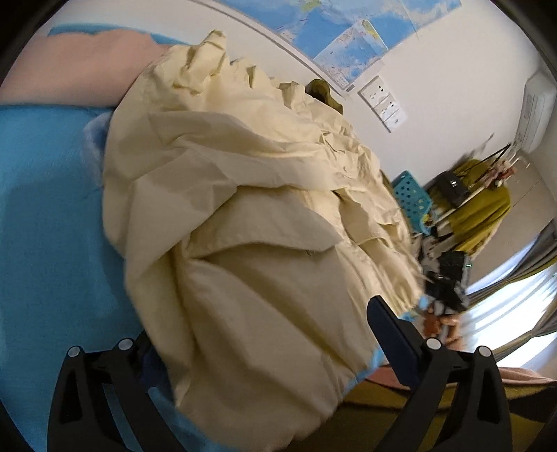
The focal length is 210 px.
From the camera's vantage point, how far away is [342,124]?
1.444ft

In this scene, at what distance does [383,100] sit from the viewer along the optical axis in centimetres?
50.9

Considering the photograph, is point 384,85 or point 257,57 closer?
point 257,57

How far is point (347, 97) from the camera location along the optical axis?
1.611ft

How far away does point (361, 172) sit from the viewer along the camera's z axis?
40.6 cm

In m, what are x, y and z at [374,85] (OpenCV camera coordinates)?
(0.275, -0.434, 0.458)

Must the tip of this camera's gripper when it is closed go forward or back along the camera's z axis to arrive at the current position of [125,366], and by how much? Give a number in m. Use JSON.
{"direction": "back", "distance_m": 0.082}

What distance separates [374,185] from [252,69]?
1.121ft

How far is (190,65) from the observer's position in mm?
143

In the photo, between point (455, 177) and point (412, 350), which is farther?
point (455, 177)

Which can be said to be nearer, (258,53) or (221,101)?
(221,101)

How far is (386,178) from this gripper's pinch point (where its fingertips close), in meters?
0.543

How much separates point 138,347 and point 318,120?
1.589ft

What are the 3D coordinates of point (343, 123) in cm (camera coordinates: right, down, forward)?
(15.3, -26.8, 43.9)

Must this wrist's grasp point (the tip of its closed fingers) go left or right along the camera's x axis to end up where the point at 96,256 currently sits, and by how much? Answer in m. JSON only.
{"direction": "left", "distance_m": 0.101}

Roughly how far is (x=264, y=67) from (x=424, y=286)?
57.3cm

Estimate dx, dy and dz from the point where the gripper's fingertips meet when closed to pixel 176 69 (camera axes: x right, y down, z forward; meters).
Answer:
(-0.091, -0.185, 0.002)

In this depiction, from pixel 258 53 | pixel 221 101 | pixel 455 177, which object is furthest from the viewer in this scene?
pixel 455 177

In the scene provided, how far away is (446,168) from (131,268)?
1455mm

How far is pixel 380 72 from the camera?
0.416 meters

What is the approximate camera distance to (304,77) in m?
0.415

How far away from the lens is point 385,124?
0.603m

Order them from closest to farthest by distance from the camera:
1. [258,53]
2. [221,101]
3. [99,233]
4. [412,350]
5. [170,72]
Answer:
[412,350], [99,233], [170,72], [221,101], [258,53]

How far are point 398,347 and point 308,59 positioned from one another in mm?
549

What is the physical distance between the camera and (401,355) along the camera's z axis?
6.7 centimetres

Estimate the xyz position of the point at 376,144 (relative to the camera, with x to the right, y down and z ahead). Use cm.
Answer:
(36.7, -34.3, 68.7)
